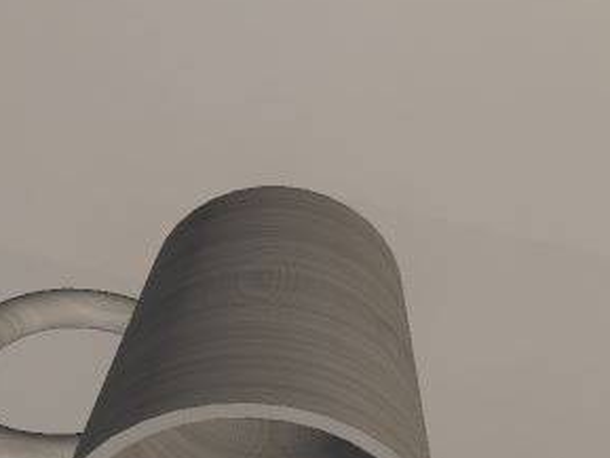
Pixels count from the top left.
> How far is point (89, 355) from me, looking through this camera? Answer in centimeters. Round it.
24 cm
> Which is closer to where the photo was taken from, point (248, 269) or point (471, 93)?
point (248, 269)
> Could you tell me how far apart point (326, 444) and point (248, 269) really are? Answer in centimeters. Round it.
7 cm
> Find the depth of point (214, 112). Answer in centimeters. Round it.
20 cm
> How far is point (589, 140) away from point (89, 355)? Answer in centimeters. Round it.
16 cm
